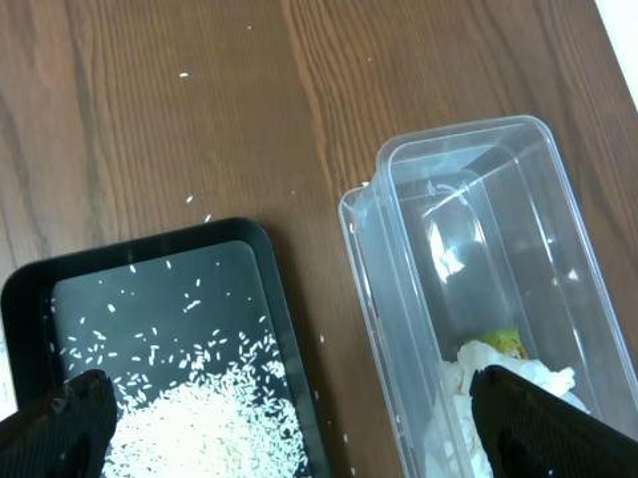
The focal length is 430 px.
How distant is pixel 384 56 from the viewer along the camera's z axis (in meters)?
0.418

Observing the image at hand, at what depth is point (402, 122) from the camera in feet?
1.338

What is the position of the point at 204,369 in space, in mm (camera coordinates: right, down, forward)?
(-89, 100, 325)

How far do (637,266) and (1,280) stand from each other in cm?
56.1

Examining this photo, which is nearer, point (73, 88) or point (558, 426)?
point (558, 426)

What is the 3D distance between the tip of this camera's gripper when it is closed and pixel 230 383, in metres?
0.253

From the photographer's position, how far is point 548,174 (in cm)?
31.8

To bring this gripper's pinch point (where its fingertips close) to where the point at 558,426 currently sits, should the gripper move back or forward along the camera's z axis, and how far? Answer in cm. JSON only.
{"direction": "back", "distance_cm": 2.6}

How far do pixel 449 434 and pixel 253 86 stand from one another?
1.018 feet

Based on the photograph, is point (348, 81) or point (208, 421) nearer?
point (208, 421)

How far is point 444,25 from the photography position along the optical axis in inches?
17.33

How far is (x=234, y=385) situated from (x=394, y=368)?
0.129 meters

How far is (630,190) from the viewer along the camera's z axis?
1.483 ft

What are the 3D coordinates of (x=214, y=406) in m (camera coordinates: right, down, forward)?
(-0.080, 0.128, 0.322)

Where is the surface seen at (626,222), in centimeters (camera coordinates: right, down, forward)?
(30.2, -1.6, 44.3)

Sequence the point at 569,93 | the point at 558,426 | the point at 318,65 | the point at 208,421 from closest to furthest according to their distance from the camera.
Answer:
the point at 558,426
the point at 208,421
the point at 318,65
the point at 569,93

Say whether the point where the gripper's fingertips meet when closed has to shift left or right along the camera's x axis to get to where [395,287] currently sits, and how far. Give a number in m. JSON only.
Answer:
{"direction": "right", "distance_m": 0.063}

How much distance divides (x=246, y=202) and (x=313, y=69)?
0.466 ft

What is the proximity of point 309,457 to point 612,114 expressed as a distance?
0.451 m

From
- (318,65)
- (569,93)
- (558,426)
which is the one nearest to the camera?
(558,426)

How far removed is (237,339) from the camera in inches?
13.20

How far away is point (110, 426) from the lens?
3.78 inches

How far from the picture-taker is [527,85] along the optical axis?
0.449 metres

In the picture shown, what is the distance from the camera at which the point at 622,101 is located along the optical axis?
0.472 meters

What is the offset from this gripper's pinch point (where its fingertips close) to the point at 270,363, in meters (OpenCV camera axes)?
(-0.031, 0.064, 0.243)

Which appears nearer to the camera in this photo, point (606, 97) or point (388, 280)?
point (388, 280)

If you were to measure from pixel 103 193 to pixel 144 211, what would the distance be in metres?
0.036
